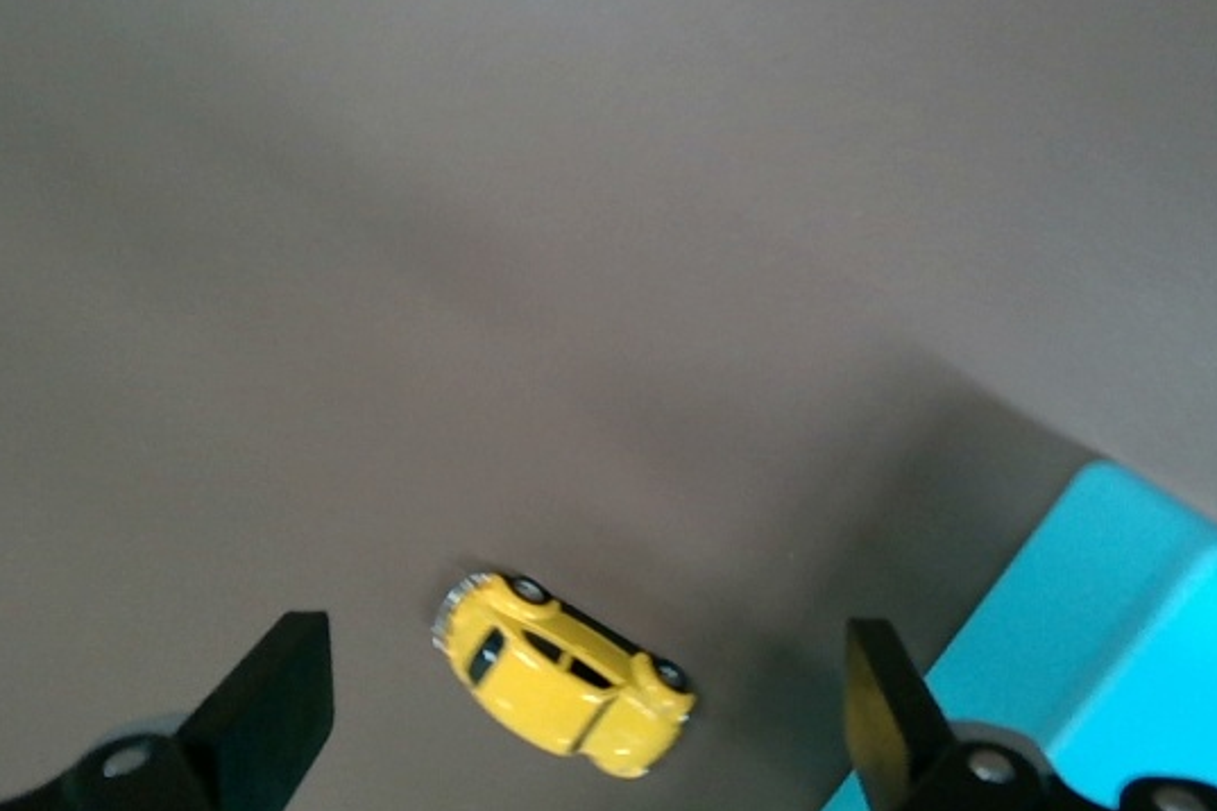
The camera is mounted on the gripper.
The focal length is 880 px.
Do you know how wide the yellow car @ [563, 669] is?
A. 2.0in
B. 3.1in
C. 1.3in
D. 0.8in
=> A
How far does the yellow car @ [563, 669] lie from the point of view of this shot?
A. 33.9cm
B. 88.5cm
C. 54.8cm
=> A
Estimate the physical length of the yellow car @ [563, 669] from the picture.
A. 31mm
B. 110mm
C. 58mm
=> B
